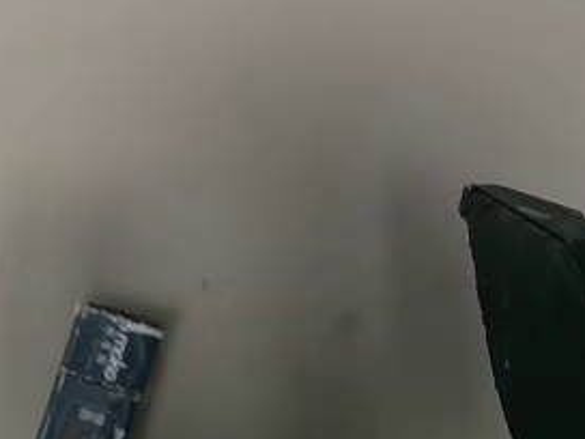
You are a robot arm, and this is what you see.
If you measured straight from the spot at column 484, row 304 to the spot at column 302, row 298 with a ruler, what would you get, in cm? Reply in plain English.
distance from the spot at column 484, row 304 to the spot at column 302, row 298 is roughly 5.2 cm

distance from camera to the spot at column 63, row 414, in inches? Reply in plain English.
Along the camera's viewing axis, the spot at column 63, row 414 is 5.5 in out.

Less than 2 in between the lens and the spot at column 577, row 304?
no

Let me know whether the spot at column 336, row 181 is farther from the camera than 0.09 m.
yes

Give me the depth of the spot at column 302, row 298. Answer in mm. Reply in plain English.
The range from the camera to the spot at column 302, row 298 is 166 mm.

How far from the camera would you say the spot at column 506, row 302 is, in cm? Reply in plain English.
Looking through the camera, the spot at column 506, row 302 is about 11.4 cm away.

